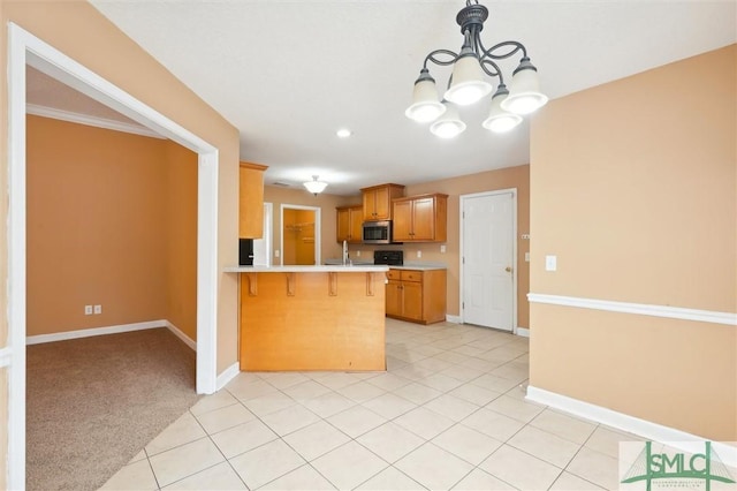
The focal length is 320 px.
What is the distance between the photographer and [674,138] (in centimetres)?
206

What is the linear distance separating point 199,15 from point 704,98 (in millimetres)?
2970

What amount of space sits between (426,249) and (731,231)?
4.15 m

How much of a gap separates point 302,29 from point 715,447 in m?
3.42

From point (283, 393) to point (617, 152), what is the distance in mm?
3190

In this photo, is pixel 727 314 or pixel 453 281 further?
pixel 453 281

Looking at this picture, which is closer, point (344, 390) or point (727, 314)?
point (727, 314)

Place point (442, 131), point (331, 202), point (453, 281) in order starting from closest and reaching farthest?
1. point (442, 131)
2. point (453, 281)
3. point (331, 202)

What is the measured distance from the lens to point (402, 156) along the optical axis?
13.8 ft

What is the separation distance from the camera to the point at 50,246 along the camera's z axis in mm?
3904

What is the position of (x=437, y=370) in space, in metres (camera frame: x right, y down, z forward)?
(0.71, 1.29, 3.29)

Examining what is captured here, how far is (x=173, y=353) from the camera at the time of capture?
12.2 feet

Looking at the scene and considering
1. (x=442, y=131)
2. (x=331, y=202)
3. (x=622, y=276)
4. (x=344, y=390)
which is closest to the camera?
(x=442, y=131)

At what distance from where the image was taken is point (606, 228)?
7.56 ft

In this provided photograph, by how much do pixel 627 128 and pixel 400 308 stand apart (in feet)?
13.2

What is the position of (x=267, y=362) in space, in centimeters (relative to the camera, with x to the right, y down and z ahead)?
(-102, 118, 323)

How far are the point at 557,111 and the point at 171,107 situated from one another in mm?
2874

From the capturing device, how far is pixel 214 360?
109 inches

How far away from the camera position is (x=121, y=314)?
442 cm

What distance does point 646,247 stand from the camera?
2148 millimetres

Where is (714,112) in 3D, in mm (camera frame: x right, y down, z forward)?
(2099, -807, 1933)

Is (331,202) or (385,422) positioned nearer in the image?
(385,422)

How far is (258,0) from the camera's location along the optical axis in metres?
1.54
